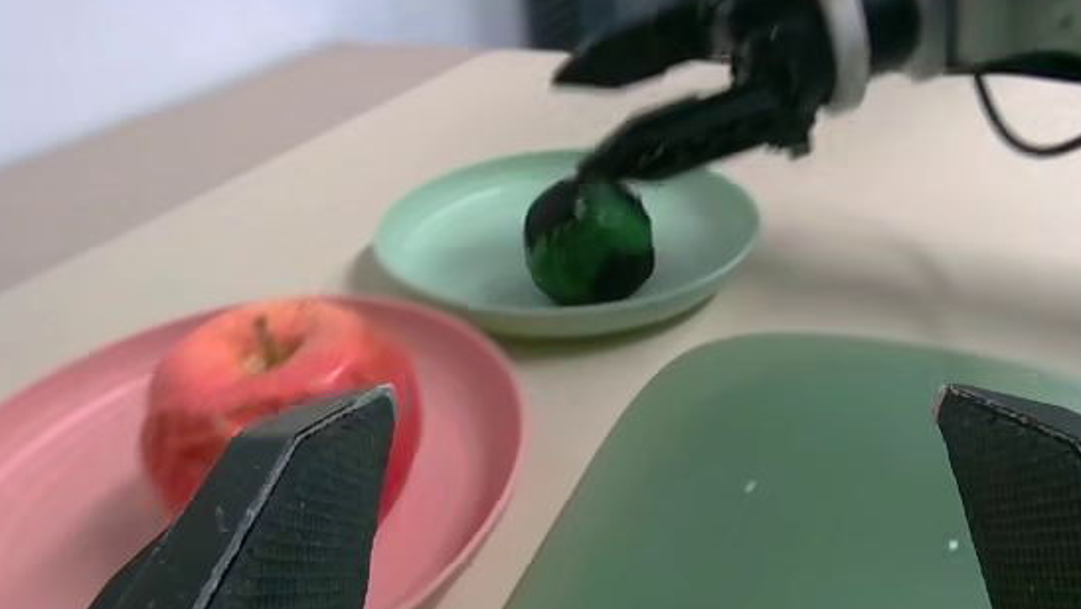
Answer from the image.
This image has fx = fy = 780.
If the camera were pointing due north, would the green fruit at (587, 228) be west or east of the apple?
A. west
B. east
B. east
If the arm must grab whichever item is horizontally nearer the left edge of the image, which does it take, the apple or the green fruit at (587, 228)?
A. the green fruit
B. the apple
B. the apple
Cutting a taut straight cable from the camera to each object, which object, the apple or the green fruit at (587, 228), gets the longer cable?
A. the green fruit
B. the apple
A. the green fruit
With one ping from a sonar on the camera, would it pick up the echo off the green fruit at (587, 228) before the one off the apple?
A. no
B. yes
A. no
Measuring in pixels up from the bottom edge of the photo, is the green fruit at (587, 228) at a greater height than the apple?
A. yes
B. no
A. yes
